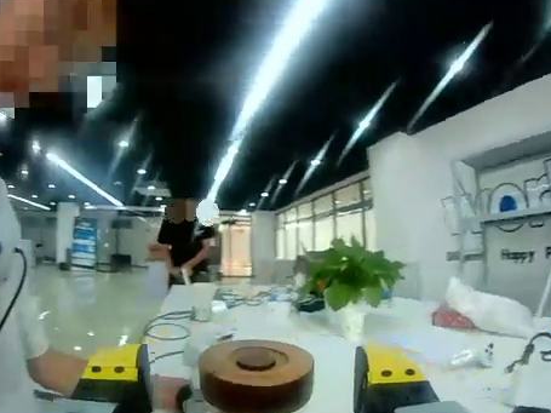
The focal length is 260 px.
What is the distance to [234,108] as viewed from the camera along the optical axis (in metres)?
3.119

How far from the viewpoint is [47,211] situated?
4448 mm

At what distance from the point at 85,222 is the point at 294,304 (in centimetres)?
575.2

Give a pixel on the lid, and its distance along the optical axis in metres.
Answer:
(256, 378), 0.120 metres

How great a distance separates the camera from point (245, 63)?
2.351 metres

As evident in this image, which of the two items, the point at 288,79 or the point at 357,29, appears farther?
the point at 288,79

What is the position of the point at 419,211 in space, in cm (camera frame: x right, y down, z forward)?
(182.2, 3.4, 290.3)

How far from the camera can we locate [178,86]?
261.8 centimetres

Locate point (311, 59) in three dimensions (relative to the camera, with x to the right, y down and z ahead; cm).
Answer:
(39.2, -152.3, 235.5)

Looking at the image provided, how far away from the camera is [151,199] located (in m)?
5.346

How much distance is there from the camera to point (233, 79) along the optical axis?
101.82 inches

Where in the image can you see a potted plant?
[353, 273]

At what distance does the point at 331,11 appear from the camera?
1.716 m

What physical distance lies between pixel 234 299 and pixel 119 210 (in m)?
5.103

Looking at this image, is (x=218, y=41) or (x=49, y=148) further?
(x=49, y=148)

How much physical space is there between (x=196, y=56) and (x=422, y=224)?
125.11 inches

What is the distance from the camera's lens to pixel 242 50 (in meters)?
2.161

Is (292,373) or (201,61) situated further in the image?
(201,61)

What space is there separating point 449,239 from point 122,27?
399.5 cm
